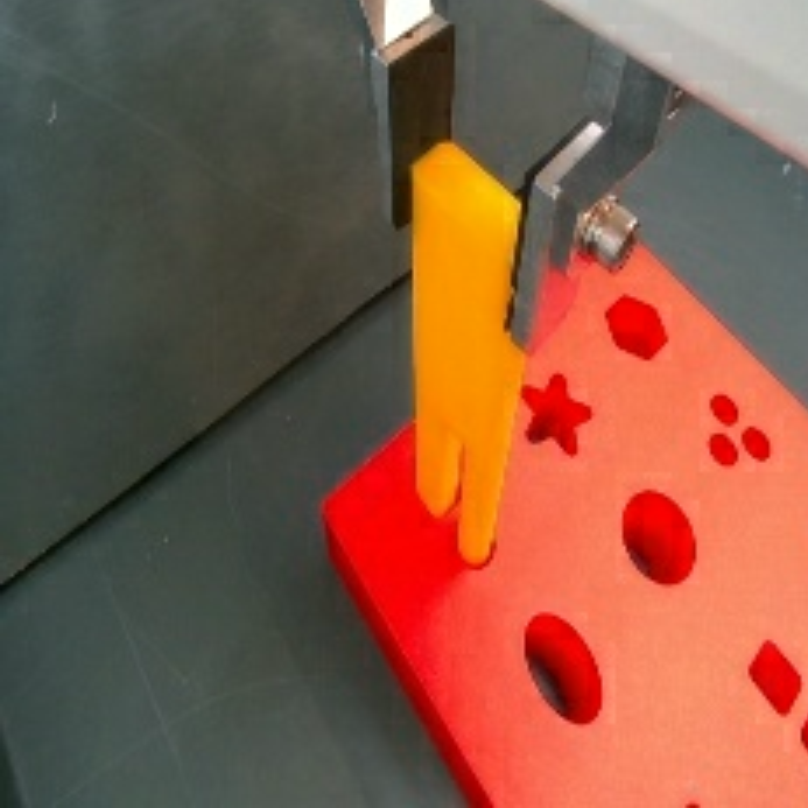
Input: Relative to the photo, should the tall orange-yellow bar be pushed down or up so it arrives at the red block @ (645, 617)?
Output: Down.
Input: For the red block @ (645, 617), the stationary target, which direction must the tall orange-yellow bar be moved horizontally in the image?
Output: Right.
